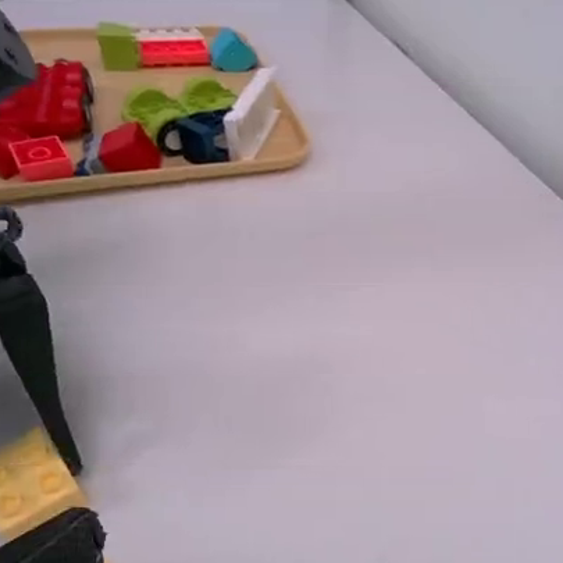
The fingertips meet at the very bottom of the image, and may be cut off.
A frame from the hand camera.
How far is it from the fingertips to the block at (28, 485)? Write numbers in words.
Nineteen centimetres
